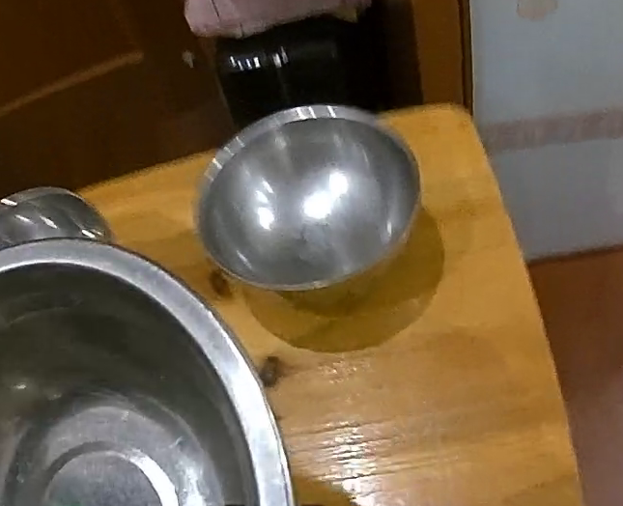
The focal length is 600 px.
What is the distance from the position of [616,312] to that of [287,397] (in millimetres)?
895

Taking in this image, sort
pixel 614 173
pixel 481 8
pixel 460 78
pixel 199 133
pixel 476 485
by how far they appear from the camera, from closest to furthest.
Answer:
pixel 476 485, pixel 481 8, pixel 460 78, pixel 614 173, pixel 199 133

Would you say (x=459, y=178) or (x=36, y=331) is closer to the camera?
(x=36, y=331)

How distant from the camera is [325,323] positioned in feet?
1.018

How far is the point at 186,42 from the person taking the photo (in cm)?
132.8

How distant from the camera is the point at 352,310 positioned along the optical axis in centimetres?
31.1

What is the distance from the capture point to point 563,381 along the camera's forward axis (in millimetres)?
933

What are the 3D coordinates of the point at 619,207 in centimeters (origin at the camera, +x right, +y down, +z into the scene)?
(53.5, -10.1, 93.3)

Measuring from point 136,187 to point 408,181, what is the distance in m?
0.205

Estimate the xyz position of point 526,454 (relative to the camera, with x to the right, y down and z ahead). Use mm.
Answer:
(102, 90, 251)

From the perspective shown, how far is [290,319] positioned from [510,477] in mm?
141

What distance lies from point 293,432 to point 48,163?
1.472 metres

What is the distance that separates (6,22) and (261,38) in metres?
0.698

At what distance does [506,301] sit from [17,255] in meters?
0.235

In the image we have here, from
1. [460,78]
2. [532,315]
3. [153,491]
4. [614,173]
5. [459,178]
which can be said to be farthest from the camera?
[614,173]

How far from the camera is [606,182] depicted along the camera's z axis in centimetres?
87.7

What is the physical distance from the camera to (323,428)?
279 mm

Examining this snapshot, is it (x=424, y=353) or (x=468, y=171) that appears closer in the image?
(x=424, y=353)

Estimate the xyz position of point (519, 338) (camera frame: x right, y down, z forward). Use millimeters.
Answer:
(105, 40, 284)

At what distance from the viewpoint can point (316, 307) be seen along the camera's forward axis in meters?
0.314

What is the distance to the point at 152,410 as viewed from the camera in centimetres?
16.8

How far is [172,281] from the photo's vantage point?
0.441ft

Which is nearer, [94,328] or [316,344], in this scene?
[94,328]
